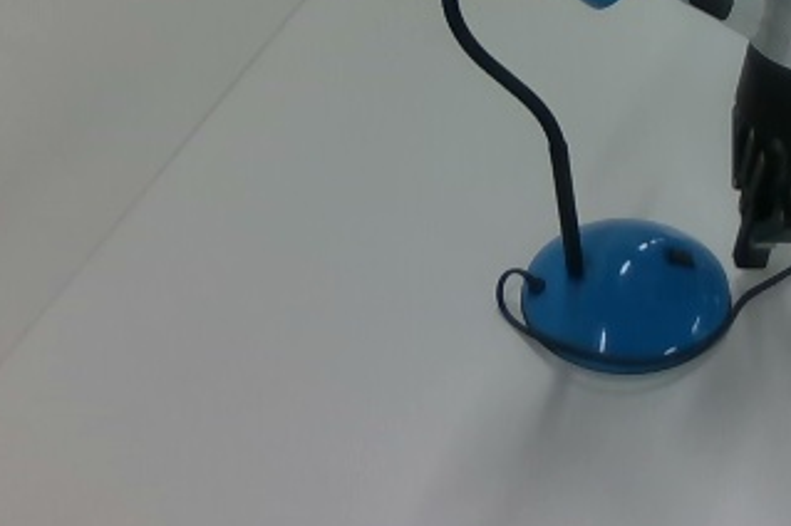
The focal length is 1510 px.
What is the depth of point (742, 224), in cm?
99.6
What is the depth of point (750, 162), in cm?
97.2
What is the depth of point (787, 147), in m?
0.924
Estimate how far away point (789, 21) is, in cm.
86.5
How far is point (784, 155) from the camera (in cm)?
92.4
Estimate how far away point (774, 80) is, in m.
0.897
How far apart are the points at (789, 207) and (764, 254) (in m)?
0.074
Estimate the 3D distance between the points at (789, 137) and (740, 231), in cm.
11.2
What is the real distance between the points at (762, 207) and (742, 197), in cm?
2.8
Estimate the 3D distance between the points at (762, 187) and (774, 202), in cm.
1.8
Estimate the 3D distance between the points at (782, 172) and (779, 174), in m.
0.004
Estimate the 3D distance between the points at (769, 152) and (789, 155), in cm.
2.3
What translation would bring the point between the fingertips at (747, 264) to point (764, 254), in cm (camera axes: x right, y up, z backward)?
0.8, 0.9, 2.2
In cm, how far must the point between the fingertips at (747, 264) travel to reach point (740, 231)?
3.0
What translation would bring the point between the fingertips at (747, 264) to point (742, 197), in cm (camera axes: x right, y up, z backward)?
-0.7, 4.7, 2.4
